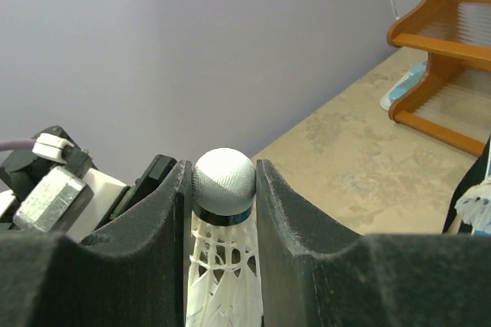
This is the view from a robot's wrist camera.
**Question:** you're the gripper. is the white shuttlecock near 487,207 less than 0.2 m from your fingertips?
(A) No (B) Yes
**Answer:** A

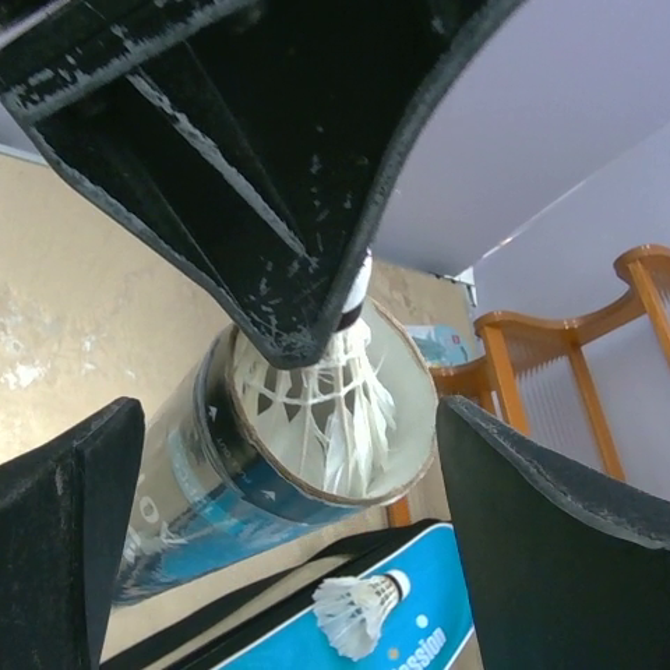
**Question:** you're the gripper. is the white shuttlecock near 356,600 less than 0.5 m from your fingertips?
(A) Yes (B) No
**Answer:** A

